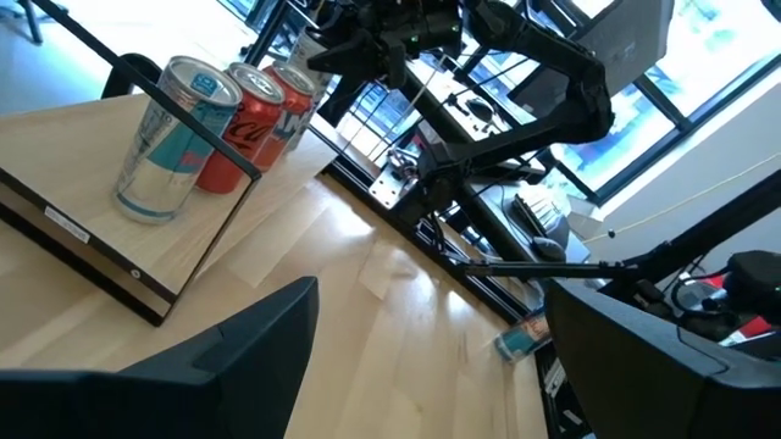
Counting only the direction the gripper points, the shelf board at [64, 144] is ahead of the jaw tips by 23.2 cm.
The left/right gap between the gripper fingers and the shelf board at [64, 144] measures 28.7 cm left.
To bring the tool in line with the red can at [291, 78], nudge it left.
The forward offset of the red can at [291, 78] from the gripper's fingertips along the gripper's axis is 34.4 cm.
